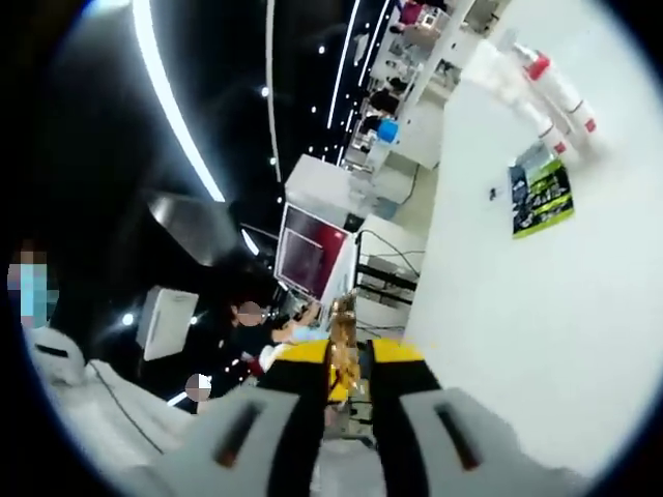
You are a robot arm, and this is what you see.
Depth check: which is nearer the camera, the spot at (405, 250) or the spot at (257, 86)?
The spot at (405, 250)
How far away from the viewer does the spot at (335, 214) sit?
4.81 m
Compute the depth of the spot at (311, 174) in camera coordinates.
4.66 m
Where along the depth axis is the spot at (332, 249), counting from the camera?
0.70 m
How far is the spot at (415, 129) from me, looking through this camera?
2.38 m
